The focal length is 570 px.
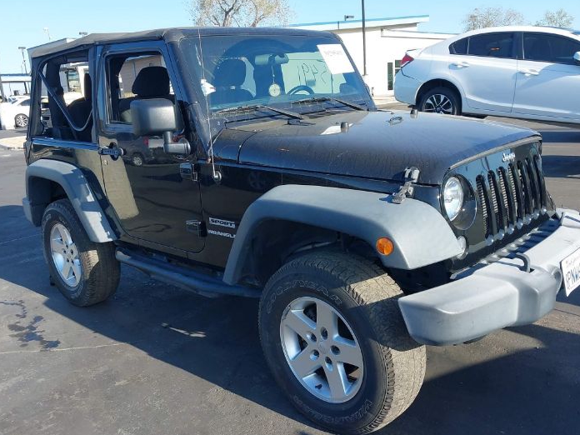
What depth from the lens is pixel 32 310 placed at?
4836 millimetres

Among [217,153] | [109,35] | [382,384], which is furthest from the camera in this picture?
[109,35]

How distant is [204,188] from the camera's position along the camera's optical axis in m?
3.42

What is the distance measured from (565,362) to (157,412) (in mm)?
2444

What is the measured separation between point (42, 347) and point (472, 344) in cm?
302

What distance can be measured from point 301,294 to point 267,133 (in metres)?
0.98

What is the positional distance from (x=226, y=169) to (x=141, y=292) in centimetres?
227

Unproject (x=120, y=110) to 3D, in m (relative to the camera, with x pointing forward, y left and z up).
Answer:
(4.05, 1.20, 0.76)

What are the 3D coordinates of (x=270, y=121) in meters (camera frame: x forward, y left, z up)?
(3.56, 0.12, 0.60)

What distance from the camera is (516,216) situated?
3.14 m

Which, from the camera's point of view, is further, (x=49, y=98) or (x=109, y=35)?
(x=49, y=98)

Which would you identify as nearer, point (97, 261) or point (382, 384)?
point (382, 384)

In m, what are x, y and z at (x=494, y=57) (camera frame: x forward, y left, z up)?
(8.87, -3.13, 2.45)

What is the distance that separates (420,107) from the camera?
377 inches

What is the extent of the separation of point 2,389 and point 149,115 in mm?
1990

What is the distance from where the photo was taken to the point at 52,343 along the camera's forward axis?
418 cm

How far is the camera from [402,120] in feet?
11.3

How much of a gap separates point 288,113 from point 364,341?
1624mm

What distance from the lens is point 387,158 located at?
2773mm

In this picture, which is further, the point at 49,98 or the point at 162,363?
the point at 49,98

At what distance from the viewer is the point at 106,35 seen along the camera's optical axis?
406cm

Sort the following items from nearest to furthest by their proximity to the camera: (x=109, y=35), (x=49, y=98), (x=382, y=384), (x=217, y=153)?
(x=382, y=384) → (x=217, y=153) → (x=109, y=35) → (x=49, y=98)

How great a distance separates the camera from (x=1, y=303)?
16.5ft
